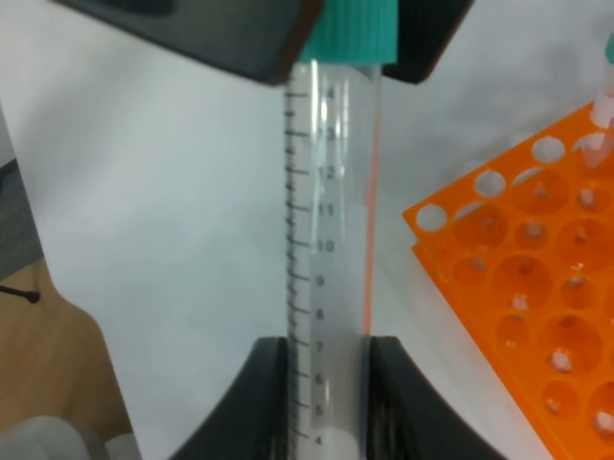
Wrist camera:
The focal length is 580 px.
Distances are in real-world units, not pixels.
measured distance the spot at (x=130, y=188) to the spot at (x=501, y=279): 0.263m.
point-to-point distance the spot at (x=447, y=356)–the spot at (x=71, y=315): 0.895m.
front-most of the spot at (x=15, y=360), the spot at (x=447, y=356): The spot at (x=447, y=356).
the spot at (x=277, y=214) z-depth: 0.381m.
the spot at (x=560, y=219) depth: 0.291m.
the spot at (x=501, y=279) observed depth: 0.294m.
